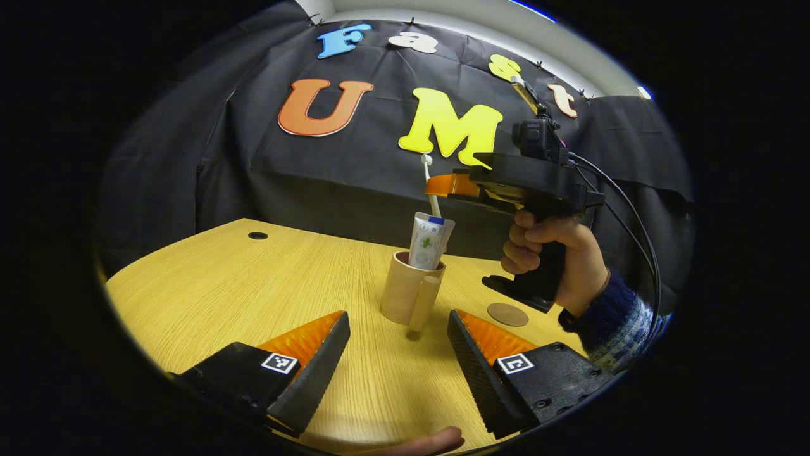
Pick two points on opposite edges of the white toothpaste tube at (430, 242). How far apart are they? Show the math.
True span ~ 4.1 cm
Endpoints: (412, 238), (445, 246)
Apparent span = sqrt((445 - 412)**2 + (246 - 238)**2) = 34 px
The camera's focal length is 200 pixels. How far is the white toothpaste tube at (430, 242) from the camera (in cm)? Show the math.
Depth = focal length * true span / apparent span = 200 * 4.1 / 34 = 24.1 cm
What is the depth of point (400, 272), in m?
0.245
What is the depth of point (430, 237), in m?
0.233
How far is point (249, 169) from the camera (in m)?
0.480
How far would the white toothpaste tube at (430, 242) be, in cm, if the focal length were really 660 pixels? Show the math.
Depth = focal length * true span / apparent span = 660 * 4.1 / 34 = 79.6 cm
